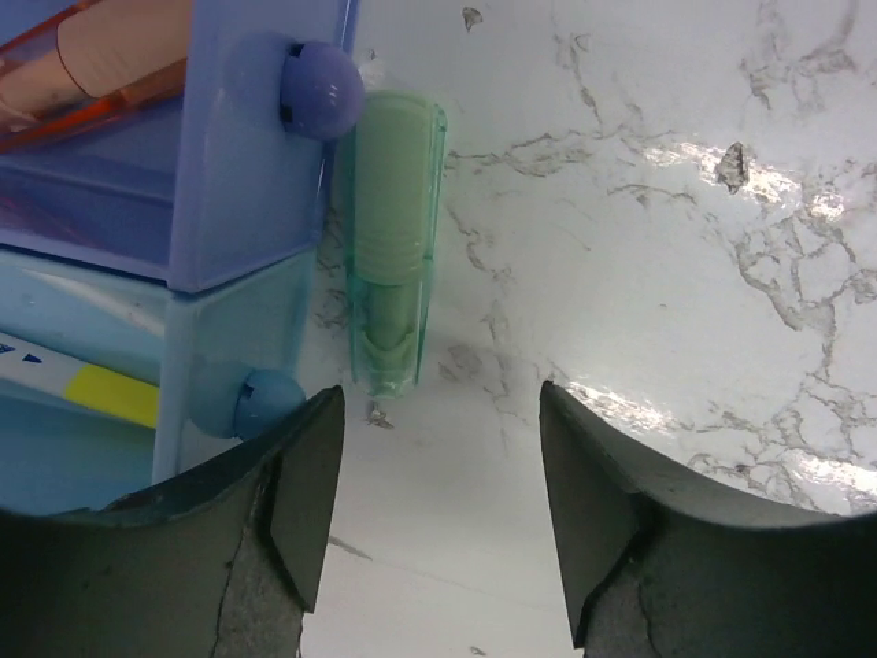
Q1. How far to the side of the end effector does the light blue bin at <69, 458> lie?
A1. left by 4.2 inches

